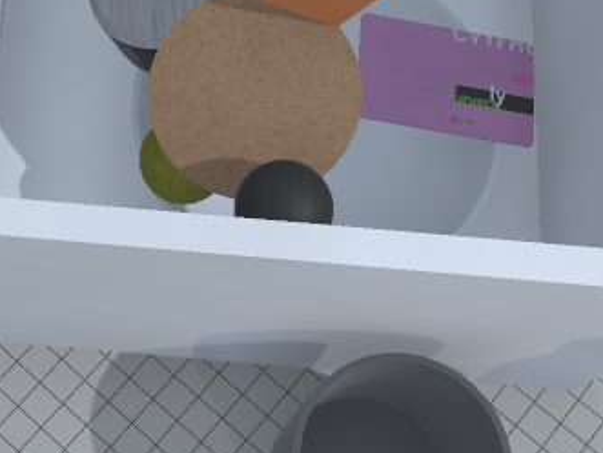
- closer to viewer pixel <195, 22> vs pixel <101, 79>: Pixel <195, 22>
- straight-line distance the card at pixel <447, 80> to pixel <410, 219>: 7 cm
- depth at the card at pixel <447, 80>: 56 cm
